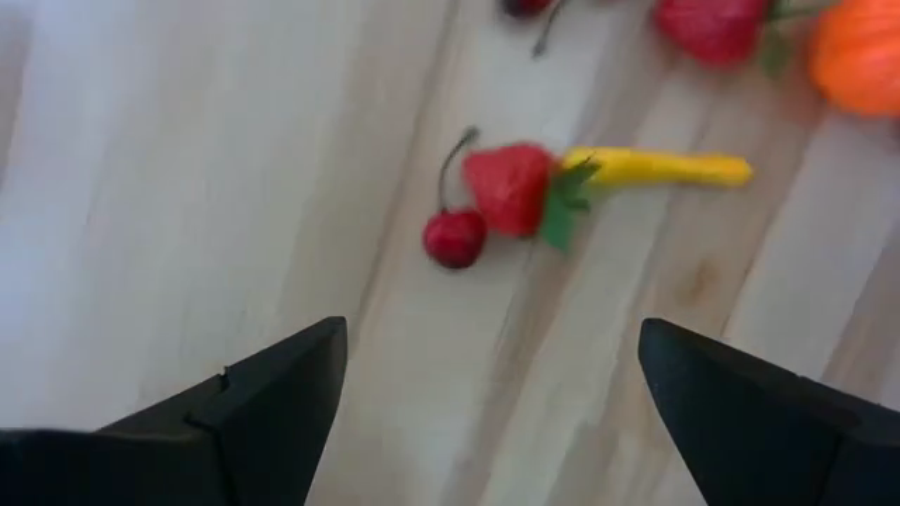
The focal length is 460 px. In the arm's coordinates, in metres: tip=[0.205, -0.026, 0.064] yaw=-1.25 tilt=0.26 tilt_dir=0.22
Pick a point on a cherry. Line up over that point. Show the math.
Cherry: at (454, 236)
Going straight down, the gripper lands at: (476, 290)
Offset right in the picture ≈ -0.009 m
Offset up in the picture ≈ 0.022 m
Picture right, in the arm's axes = (cos(yaw), sin(yaw)) = (cos(-1.25), sin(-1.25)) = (0.315, -0.949)
Picture up, in the arm's axes = (-sin(yaw), cos(yaw)) = (0.949, 0.315)
Move = offset right * picture right + offset up * picture up = -0.009 * (0.315, -0.949) + 0.022 * (0.949, 0.315) = (0.018, 0.015) m
Goal = tip + move = (0.205, -0.026) + (0.018, 0.015) = (0.223, -0.011) m
Length of the move = sqrt(0.018^2 + 0.015^2) = 0.023 m
Lined up before moving (within 0.02 m)? 0.023 >= 0.02, so no
